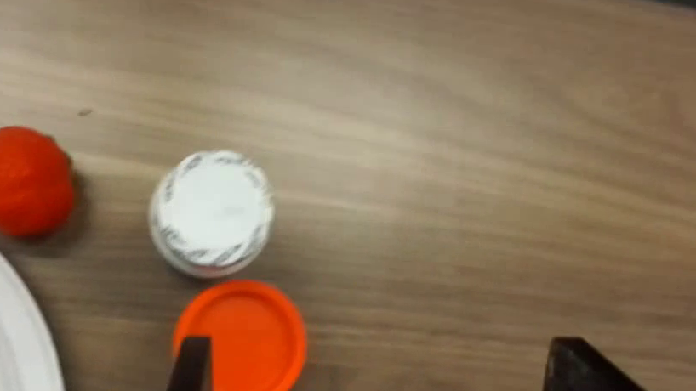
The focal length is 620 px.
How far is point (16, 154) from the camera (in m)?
0.243
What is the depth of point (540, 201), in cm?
31.6
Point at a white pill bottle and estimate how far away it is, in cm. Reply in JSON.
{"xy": [213, 212], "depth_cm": 21.0}
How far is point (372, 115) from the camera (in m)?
0.304
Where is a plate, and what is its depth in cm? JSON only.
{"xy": [32, 354], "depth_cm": 26.3}
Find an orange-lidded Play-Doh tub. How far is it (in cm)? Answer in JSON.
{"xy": [262, 346], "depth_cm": 24.5}
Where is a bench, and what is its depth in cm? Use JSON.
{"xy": [483, 242], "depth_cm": 31.2}
